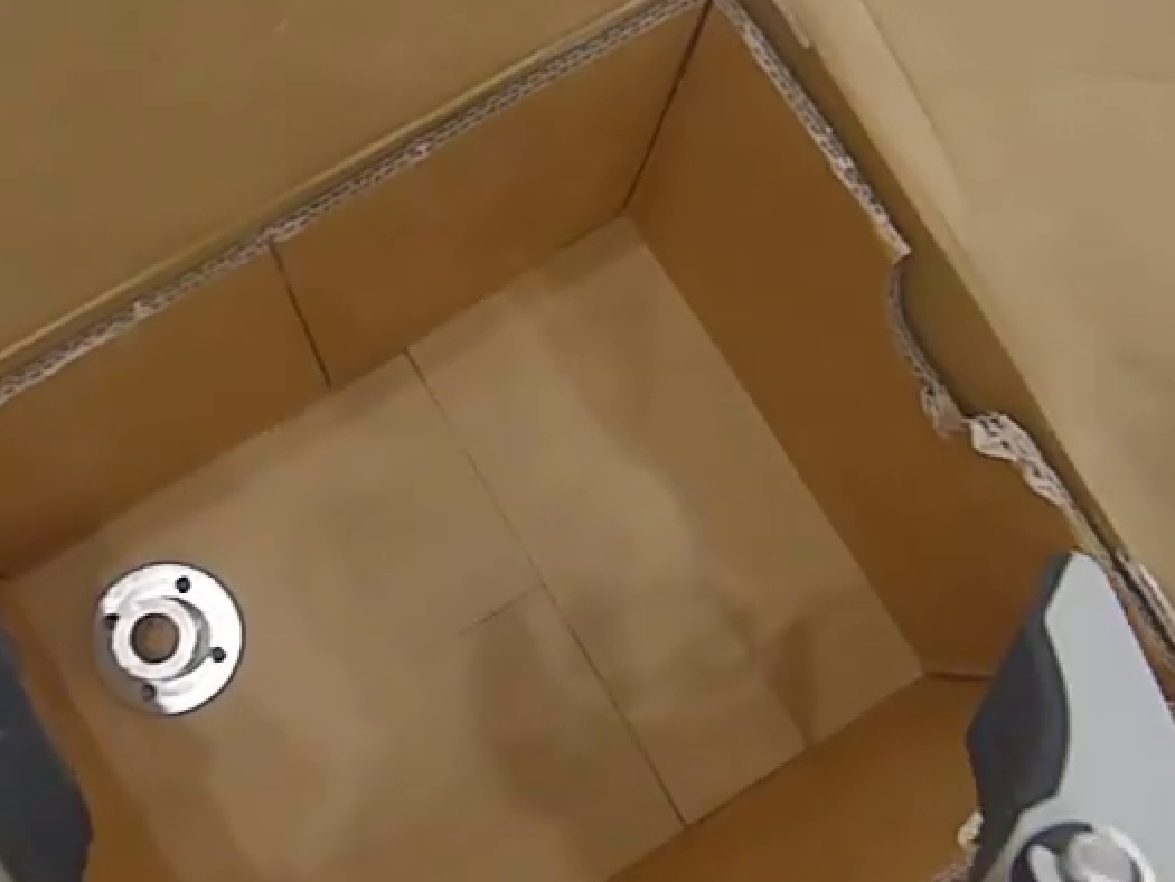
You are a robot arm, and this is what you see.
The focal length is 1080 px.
(1) Is the width of the small round metal fitting over 3 cm? Return JSON.
Solution: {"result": true}
(2) Would moving the small round metal fitting left or right bring it to the horizontal centre of the image? Return JSON.
Solution: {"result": "right"}
